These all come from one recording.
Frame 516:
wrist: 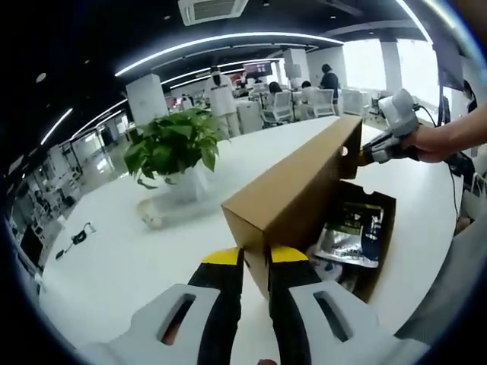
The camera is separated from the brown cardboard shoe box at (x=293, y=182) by 0.11m.
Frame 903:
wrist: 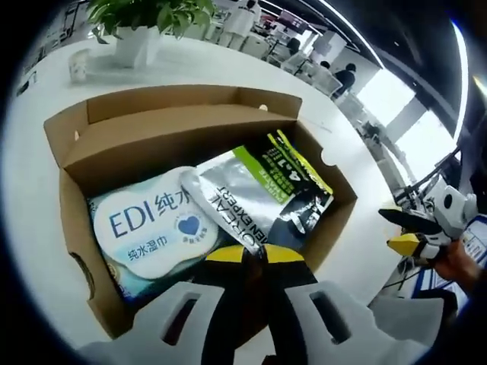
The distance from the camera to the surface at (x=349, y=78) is 2.57m.
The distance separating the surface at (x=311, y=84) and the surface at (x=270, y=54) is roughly 0.97m.
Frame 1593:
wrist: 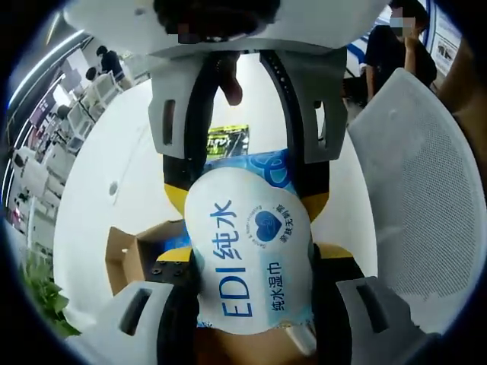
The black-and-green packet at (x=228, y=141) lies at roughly 0.33m from the camera.
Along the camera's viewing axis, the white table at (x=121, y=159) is 0.37m out.
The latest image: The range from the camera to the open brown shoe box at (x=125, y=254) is 0.19m.
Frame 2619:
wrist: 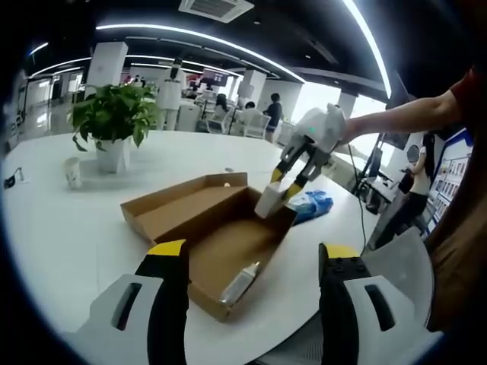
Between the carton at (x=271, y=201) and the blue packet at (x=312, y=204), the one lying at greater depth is the blue packet.
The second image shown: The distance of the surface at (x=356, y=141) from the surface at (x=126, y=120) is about 0.92m.
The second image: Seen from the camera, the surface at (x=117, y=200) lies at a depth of 0.09m.
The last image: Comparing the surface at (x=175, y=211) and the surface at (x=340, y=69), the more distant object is the surface at (x=340, y=69).
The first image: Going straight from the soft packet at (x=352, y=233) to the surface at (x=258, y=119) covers 3.26m.
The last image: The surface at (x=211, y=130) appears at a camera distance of 3.11m.
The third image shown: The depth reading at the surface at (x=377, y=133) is 0.25m.
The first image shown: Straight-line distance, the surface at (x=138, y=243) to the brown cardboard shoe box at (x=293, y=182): 0.51m.
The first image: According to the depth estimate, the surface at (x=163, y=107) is 4.64m from the camera.
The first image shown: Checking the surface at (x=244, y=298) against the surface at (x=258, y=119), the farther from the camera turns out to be the surface at (x=258, y=119).
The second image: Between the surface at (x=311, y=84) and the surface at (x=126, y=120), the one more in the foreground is the surface at (x=126, y=120).
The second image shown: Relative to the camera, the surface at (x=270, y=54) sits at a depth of 2.42m.
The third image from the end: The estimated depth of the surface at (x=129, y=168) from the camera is 0.11m.
